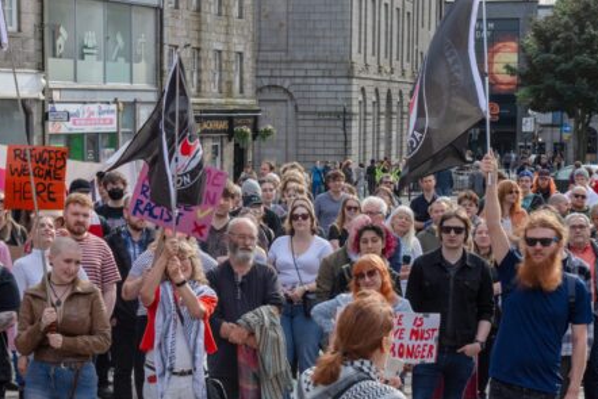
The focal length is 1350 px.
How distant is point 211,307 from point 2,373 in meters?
1.37

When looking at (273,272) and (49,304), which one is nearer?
(49,304)

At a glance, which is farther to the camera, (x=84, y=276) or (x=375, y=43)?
(x=375, y=43)

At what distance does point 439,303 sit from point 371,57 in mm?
59677

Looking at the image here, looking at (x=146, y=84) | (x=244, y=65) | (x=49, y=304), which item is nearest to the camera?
(x=49, y=304)

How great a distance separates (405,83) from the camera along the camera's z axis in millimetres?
76548

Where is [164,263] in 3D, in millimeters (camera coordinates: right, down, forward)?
(-837, 395, 8348)

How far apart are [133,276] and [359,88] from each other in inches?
2220

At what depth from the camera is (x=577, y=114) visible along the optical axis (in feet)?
205

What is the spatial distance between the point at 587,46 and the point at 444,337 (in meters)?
53.2

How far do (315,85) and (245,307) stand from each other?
5460cm

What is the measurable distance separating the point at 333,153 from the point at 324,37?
5422 millimetres

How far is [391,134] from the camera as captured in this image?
75.2 m

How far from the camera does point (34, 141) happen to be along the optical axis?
33762 mm

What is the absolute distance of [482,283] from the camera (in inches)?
358

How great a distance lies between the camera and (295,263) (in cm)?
1101

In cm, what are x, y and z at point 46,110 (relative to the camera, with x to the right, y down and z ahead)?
(-625, -221, 3343)

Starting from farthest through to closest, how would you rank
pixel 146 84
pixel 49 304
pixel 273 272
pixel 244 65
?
pixel 244 65, pixel 146 84, pixel 273 272, pixel 49 304

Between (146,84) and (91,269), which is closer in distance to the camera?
(91,269)

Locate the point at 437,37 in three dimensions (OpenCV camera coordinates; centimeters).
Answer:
(110, -129, 1078)

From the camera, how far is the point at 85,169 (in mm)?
16245

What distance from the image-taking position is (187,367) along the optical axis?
8.37 meters

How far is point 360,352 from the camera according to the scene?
491 cm
